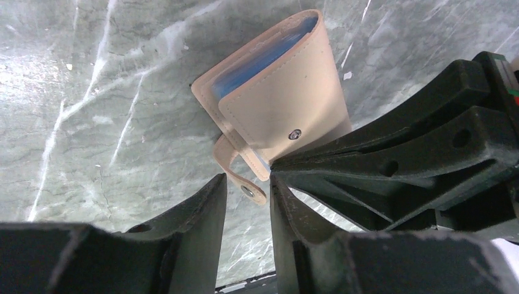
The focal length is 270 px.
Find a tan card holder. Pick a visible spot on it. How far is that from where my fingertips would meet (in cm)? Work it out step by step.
Where the fingertips would meet: at (247, 179), depth ≈ 14.9 cm
Tan card holder: at (280, 116), depth ≈ 15.0 cm
Forward = object depth − fingertip depth = 15.0 − 14.9 = 0.1 cm
Right of the fingertips ≈ 1.8 cm
Down from the fingertips ≈ -3.6 cm
Straight-line distance = √(forward² + right² + down²) = √(0.1² + 1.8² + (-3.6)²) = 4.0 cm
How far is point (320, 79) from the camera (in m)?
0.146
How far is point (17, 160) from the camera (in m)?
0.132
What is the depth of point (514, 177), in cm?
9.8
